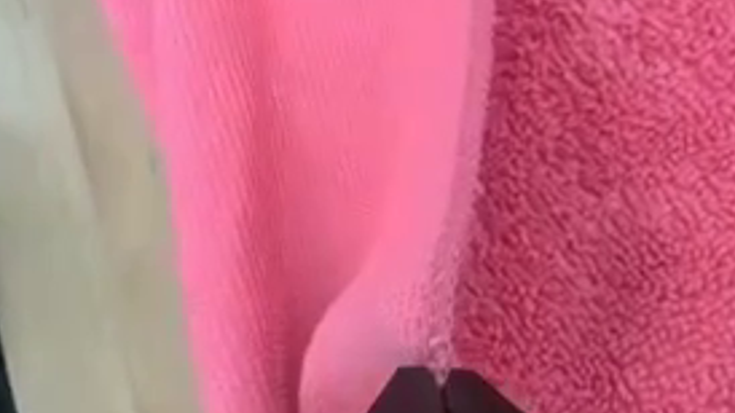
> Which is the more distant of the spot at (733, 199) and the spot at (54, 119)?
The spot at (54, 119)
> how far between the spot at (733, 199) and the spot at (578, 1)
47mm
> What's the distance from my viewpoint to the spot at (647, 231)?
150mm
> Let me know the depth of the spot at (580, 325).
152mm
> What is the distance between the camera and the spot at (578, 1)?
163mm
